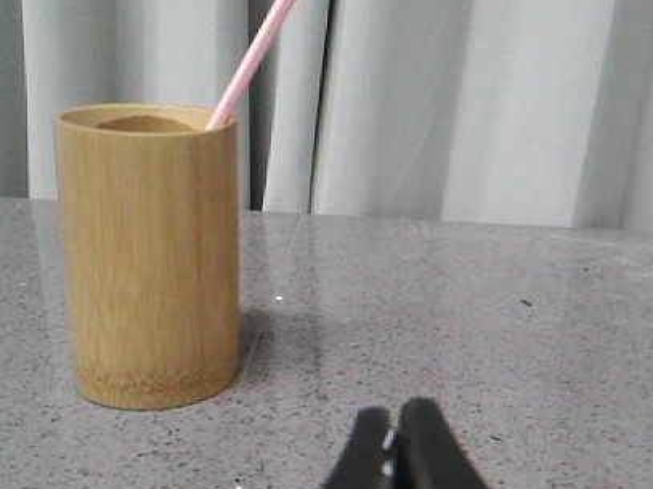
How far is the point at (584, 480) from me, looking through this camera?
32.4cm or so.
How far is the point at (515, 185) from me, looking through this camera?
69.8cm or so.
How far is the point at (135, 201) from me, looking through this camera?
33.3cm or so.
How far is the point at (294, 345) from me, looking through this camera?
43.8cm or so.
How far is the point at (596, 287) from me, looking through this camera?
54.5cm or so.
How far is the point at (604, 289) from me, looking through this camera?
54.2cm or so.
